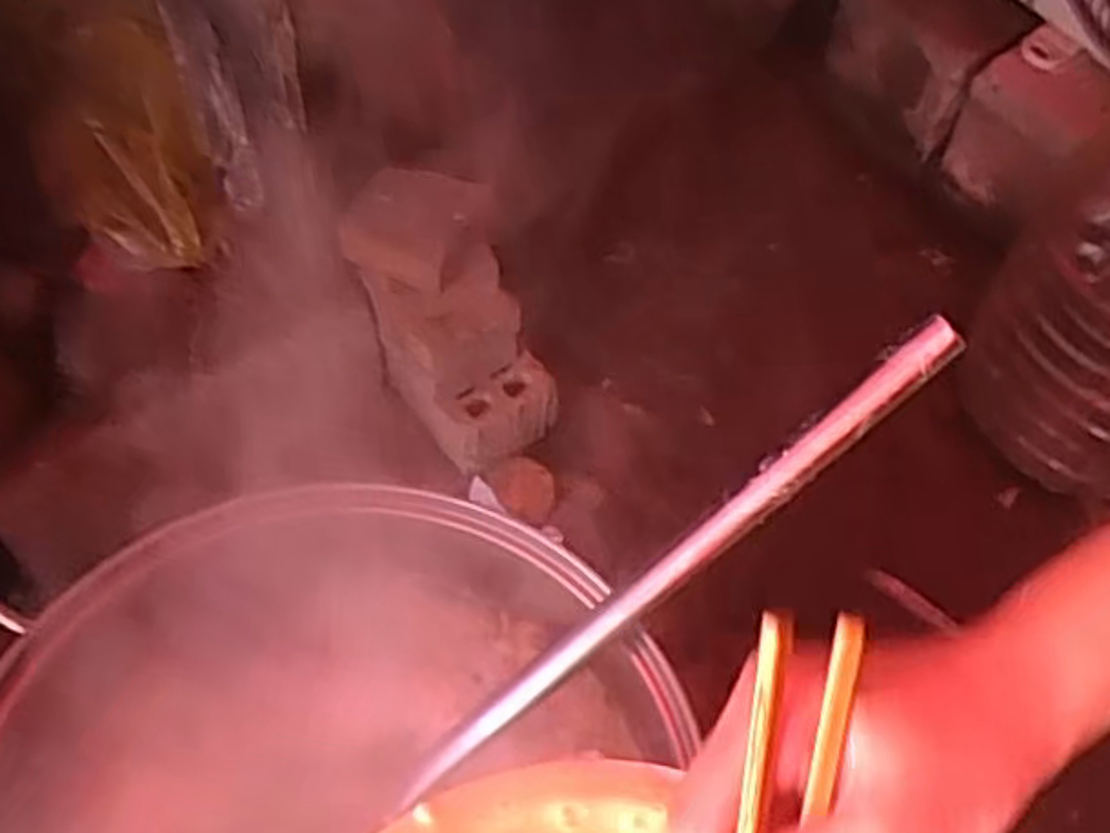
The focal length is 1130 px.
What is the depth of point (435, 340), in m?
1.044
